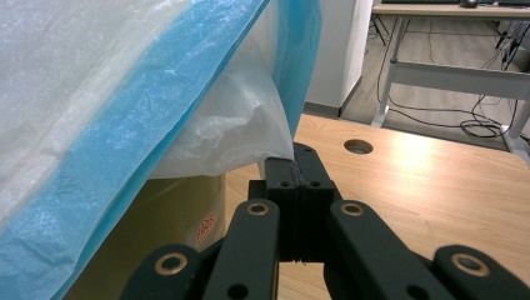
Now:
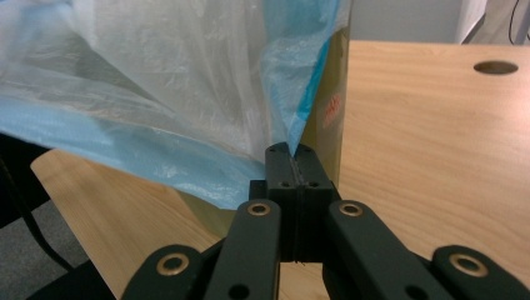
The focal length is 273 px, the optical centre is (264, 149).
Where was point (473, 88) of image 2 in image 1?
[342, 165]
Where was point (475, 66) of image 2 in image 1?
[345, 144]
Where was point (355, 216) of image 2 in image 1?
on the gripper
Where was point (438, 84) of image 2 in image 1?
hidden
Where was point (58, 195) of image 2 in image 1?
out of view
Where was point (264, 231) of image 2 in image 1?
on the gripper
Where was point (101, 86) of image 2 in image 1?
out of view
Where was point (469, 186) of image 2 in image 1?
hidden
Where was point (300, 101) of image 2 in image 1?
hidden
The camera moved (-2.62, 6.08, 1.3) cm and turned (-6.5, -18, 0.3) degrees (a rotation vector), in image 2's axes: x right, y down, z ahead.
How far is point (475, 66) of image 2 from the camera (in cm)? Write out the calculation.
Same point in image 1: (345, 144)
Lens distortion: small
Without the rotation = (345, 144) rotated by (6.5, 18, -0.3) degrees = (453, 108)
Disparity in y = 108 − 66 = 42 px
Pixels from centre = 108 − 149 = -41 px
Depth = (focal length × move down − pixels from centre × move ahead) / disparity = (273 × 6.08 − (-41) × 1.3) / 42 = (1659.84 − (-53.3)) / 42 = 1713.14 / 42 = 40.8 cm
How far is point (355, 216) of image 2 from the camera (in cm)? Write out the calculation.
Same point in image 1: it moves with the camera, so can't triangulate
Depth by eye ≈ 6.9 cm
